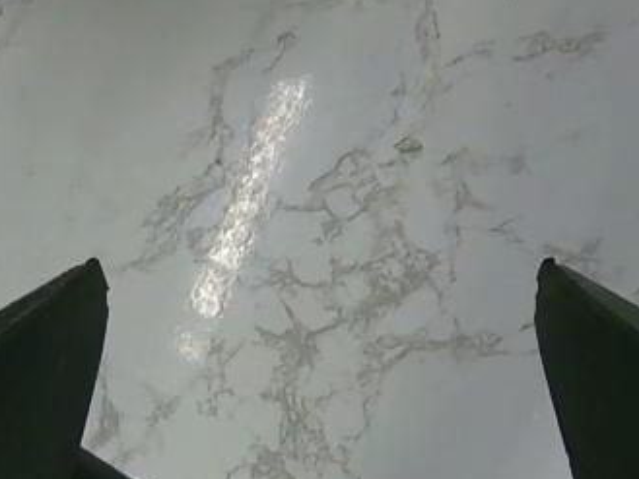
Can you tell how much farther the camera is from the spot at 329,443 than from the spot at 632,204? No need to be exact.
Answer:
59 millimeters
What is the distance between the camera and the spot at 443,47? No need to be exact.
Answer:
342 millimeters
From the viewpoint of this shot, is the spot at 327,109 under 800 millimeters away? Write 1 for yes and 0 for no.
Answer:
1
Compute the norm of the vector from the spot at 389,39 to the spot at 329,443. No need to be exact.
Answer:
199 millimeters
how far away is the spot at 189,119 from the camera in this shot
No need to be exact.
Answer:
386 millimeters
